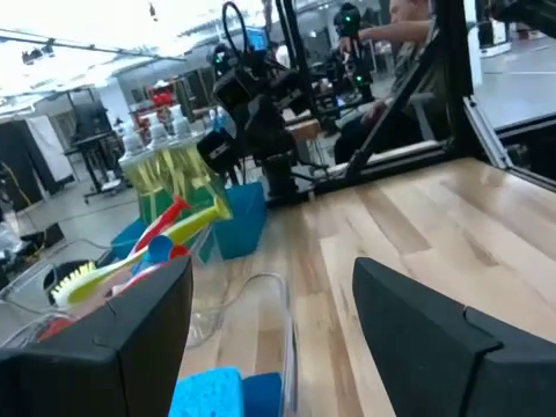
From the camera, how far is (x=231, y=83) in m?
0.564

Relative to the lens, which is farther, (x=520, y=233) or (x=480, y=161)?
(x=480, y=161)

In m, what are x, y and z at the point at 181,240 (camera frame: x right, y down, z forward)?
(-0.111, 0.036, 0.420)

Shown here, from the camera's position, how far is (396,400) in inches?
3.37

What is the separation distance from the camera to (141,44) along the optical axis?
4640 millimetres

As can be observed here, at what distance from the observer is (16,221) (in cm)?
423.2

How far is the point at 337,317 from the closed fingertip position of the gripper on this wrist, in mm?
313

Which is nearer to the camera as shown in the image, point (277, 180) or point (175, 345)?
point (175, 345)

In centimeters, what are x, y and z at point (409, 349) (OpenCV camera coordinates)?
(2.7, 2.9, 8.0)

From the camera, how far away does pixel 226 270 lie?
57.8 cm

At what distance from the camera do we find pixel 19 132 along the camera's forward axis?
4.482 m

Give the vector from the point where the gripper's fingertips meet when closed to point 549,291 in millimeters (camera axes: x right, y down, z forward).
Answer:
(248, 56, 253)

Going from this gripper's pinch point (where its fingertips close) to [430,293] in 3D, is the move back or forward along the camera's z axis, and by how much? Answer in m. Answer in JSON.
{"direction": "back", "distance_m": 0.026}

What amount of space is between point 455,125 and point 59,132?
521.7 cm

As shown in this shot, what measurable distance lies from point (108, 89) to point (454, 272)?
5.209 m

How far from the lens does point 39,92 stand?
14.979ft

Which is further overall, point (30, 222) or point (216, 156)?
point (30, 222)

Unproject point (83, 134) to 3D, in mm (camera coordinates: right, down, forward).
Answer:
(-2608, -989, 4824)

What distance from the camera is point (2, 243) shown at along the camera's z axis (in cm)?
393.3

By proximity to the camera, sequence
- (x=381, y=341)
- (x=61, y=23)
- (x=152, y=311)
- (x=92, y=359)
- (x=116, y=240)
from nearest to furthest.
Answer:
(x=92, y=359), (x=152, y=311), (x=381, y=341), (x=116, y=240), (x=61, y=23)

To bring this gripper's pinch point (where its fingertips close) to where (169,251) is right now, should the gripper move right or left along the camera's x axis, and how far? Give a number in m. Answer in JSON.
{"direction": "left", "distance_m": 0.116}

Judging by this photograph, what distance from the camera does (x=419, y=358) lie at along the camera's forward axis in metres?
0.076

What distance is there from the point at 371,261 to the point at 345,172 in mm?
700

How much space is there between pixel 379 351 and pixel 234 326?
0.363 meters

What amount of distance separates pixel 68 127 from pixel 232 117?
16.659ft

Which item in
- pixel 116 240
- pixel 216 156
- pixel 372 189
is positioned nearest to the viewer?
pixel 216 156

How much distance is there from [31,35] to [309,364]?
5.531m
